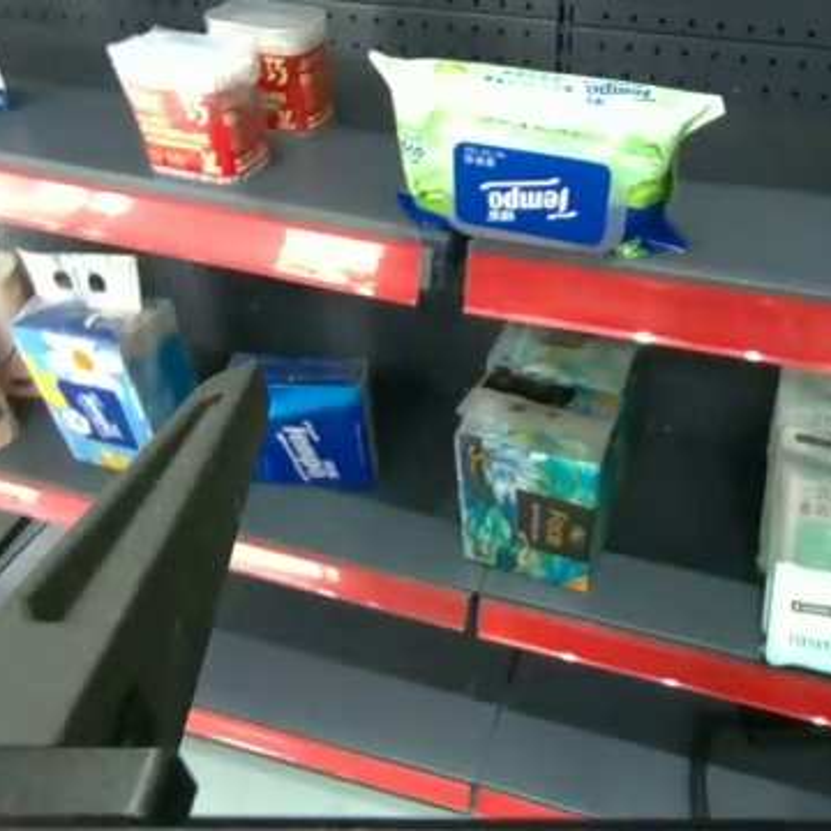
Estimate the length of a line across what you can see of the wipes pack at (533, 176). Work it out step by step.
True size ~ 9.6 cm
Opposite edges: (525, 240), (547, 73)
Apparent size = sqrt((547 - 525)**2 + (240 - 73)**2) = 168 px
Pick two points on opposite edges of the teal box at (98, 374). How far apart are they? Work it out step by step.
True size ~ 15.8 cm
Opposite edges: (45, 399), (179, 337)
Apparent size = sqrt((179 - 45)**2 + (399 - 337)**2) = 148 px
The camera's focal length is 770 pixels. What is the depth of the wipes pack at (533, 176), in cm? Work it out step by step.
Distance = focal length * true size / apparent size = 770 * 9.6 / 168 = 44.0 cm
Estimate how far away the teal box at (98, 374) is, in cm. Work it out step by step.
Distance = focal length * true size / apparent size = 770 * 15.8 / 148 = 82.2 cm
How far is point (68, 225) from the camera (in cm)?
56.6
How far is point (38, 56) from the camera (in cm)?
72.9
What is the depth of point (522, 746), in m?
1.001
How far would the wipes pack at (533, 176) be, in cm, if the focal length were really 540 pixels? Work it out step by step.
Distance = focal length * true size / apparent size = 540 * 9.6 / 168 = 30.9 cm
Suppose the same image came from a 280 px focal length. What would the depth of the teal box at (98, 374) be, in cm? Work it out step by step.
Distance = focal length * true size / apparent size = 280 * 15.8 / 148 = 29.9 cm
